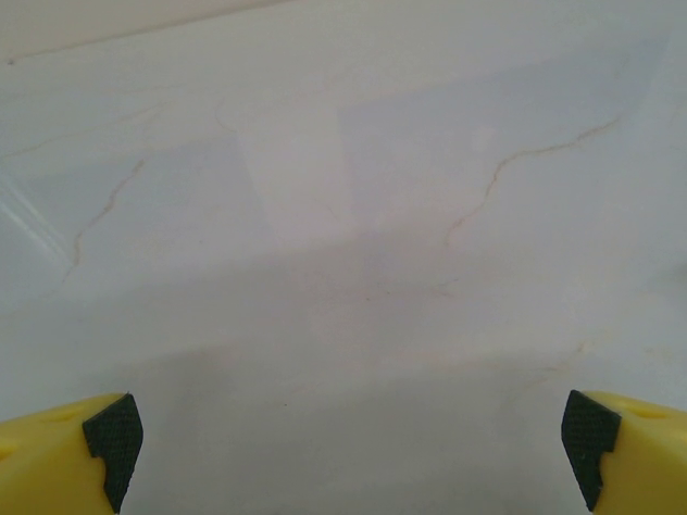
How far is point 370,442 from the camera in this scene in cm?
13.7

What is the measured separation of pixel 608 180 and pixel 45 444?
223mm

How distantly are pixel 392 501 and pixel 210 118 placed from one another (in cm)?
25.0

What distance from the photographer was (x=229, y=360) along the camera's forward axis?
0.536 ft

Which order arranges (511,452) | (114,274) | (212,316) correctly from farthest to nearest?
(114,274)
(212,316)
(511,452)

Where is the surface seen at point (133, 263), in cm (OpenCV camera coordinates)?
(-10.1, 0.3, 20.5)

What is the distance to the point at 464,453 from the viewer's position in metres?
0.131

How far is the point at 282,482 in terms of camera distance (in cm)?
13.3

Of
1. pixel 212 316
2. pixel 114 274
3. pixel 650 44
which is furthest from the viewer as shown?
pixel 650 44

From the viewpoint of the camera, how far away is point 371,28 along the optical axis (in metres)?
0.338

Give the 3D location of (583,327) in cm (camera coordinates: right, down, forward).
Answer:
(8.6, 2.5, 15.2)

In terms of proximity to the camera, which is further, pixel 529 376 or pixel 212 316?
pixel 212 316

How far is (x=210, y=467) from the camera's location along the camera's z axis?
0.455ft

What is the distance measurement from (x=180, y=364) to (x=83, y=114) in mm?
246

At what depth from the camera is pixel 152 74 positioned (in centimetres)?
34.1

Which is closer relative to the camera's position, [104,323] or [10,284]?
[104,323]

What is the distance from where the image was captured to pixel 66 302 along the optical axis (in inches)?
7.66

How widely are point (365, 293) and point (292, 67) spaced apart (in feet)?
0.700

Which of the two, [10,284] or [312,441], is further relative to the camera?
[10,284]

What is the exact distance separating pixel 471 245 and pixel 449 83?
137mm

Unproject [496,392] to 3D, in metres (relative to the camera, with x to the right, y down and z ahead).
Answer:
(0.051, 0.045, 0.141)

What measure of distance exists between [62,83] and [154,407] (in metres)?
0.332

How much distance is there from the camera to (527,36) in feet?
0.969
